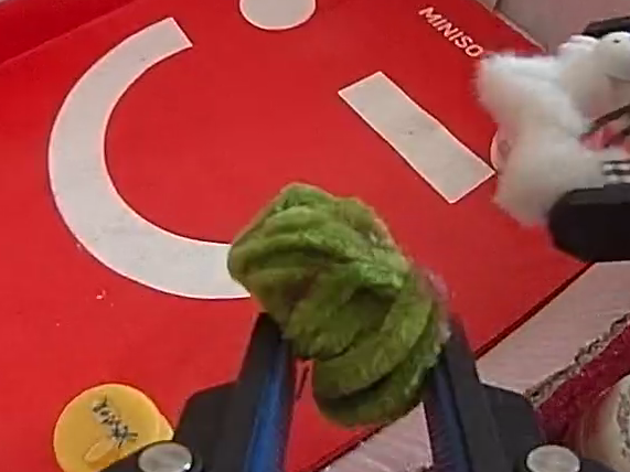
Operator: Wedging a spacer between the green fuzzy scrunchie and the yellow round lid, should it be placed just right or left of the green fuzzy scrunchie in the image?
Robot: left
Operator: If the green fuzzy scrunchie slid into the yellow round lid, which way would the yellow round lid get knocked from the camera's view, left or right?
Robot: left
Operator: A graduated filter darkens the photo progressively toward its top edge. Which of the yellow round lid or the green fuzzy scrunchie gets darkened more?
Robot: the green fuzzy scrunchie
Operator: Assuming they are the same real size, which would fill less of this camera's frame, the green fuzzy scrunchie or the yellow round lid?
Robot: the yellow round lid
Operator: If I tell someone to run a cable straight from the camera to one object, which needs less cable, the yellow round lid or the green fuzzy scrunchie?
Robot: the green fuzzy scrunchie
